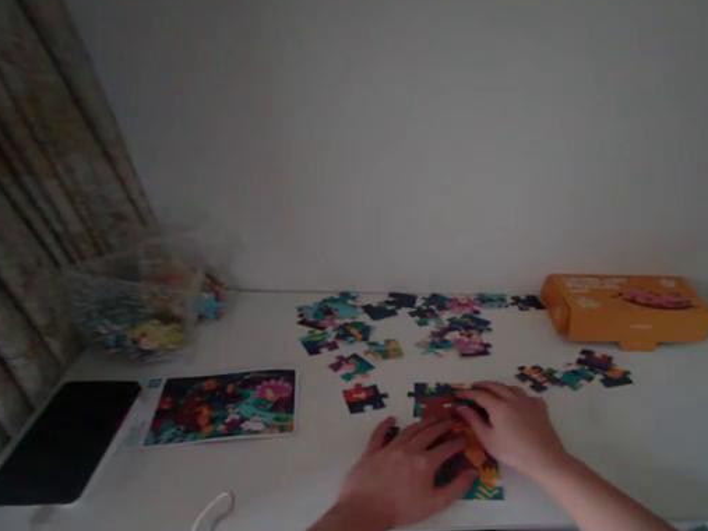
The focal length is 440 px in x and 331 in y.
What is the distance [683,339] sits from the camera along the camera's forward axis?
1.865 ft

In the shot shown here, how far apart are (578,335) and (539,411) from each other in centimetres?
20.9

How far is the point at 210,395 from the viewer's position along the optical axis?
20.73 inches

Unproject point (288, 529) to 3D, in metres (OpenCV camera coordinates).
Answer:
(-0.061, 0.314, 0.350)

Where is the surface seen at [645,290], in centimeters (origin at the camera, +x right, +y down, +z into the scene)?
(45.0, 4.8, 61.7)

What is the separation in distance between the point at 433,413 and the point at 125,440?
0.338 m

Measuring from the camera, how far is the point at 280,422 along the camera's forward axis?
1.570 ft

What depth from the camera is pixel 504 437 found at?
1.267 ft

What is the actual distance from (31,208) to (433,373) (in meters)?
0.503

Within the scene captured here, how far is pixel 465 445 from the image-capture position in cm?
42.8

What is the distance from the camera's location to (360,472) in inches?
15.24

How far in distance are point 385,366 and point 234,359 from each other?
198mm

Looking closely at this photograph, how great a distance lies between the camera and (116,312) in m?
0.548

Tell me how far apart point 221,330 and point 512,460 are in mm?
454

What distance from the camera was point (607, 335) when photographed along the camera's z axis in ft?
1.894

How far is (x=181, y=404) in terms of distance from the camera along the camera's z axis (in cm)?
51.4

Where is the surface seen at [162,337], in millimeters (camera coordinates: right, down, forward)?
(-237, 125, 578)
